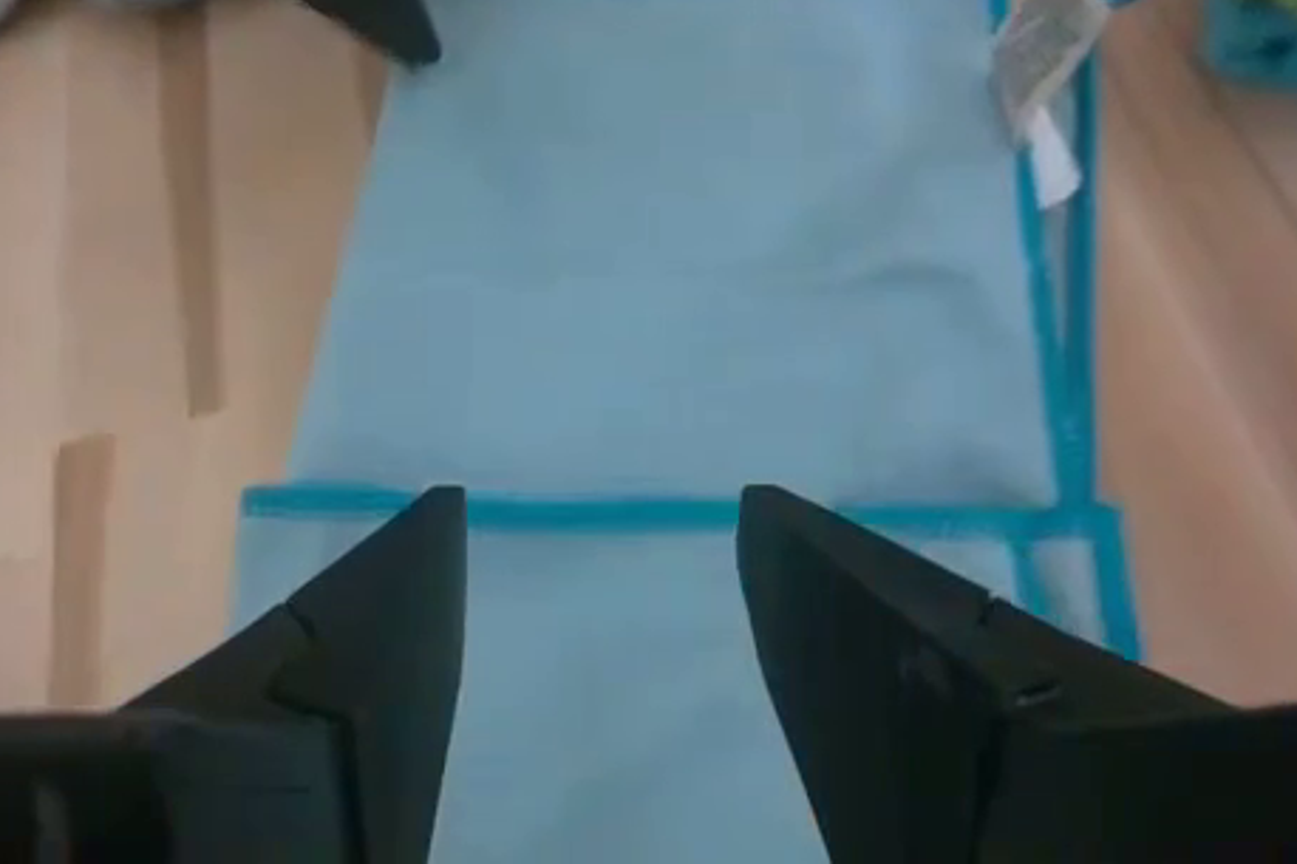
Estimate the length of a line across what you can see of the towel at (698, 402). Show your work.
Physical size ≈ 17.8 cm
Edge pixels: (299, 418), (1088, 388)
Apparent size = √((1088 - 299)² + (418 - 388)²) = 790 px
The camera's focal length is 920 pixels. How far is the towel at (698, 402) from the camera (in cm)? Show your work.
Depth = focal length · physical size / apparent size = 920 · 17.8 / 790 = 20.7 cm
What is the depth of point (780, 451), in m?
0.20
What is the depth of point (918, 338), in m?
0.21
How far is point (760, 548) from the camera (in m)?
0.10
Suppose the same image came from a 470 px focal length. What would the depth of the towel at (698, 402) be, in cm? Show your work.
Depth = focal length · physical size / apparent size = 470 · 17.8 / 790 = 10.6 cm
